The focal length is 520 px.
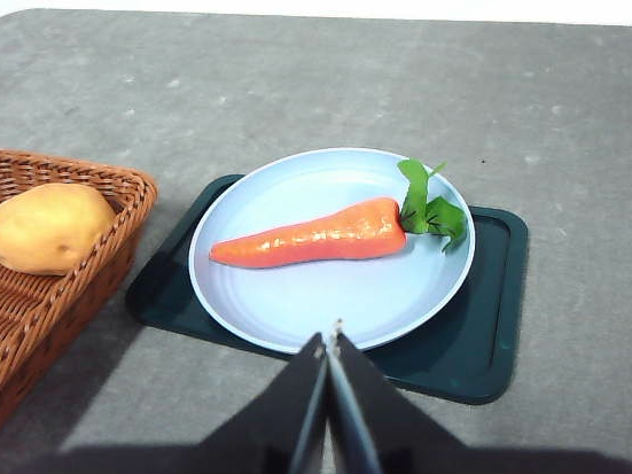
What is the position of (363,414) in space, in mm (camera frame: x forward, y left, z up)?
(87, -8, -30)

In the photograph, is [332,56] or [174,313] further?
[332,56]

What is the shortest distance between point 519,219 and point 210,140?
0.314m

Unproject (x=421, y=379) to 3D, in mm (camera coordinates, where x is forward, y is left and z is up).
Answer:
(305, -63, -85)

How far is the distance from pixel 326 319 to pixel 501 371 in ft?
0.371

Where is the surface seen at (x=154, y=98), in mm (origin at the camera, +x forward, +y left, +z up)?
(619, 190, 163)

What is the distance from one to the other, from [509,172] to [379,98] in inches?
7.00

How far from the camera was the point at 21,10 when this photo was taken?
919 mm

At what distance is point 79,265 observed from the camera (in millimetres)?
324

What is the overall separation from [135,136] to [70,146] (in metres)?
0.070

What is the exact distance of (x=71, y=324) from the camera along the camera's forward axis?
1.136 ft

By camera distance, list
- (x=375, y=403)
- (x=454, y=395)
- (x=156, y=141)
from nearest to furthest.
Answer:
(x=375, y=403) → (x=454, y=395) → (x=156, y=141)

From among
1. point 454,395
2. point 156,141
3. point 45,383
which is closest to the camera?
point 454,395

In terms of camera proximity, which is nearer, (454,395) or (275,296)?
(454,395)

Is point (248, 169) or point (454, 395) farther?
point (248, 169)

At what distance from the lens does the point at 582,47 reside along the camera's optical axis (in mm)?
580

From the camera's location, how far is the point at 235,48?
0.692 m

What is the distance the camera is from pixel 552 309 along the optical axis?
1.107 feet

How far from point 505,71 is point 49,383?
0.519 meters

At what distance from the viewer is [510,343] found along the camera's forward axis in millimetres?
313

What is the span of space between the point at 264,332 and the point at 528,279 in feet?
0.608

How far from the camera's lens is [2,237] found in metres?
0.357

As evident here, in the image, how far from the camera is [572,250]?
1.214ft
